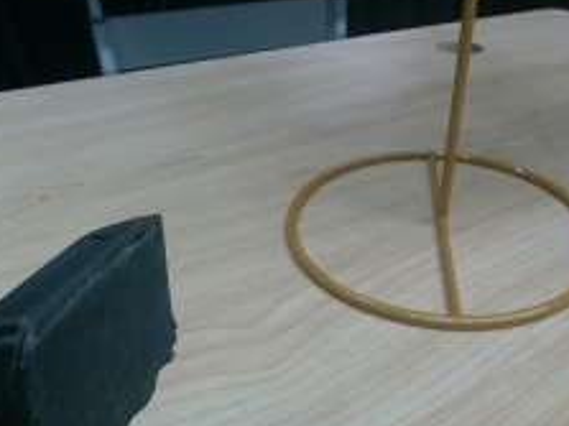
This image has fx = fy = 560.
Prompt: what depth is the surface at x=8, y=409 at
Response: The surface at x=8, y=409 appears at a camera distance of 6.6 centimetres.

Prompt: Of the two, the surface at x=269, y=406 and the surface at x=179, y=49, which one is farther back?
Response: Between the surface at x=179, y=49 and the surface at x=269, y=406, the one that lies farther from the camera is the surface at x=179, y=49.

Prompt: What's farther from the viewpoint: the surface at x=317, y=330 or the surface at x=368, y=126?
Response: Comparing how far the surface at x=317, y=330 and the surface at x=368, y=126 are from the camera, the farther is the surface at x=368, y=126.

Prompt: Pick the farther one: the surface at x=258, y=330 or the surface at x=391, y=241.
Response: Between the surface at x=258, y=330 and the surface at x=391, y=241, the more distant from the lens is the surface at x=391, y=241.

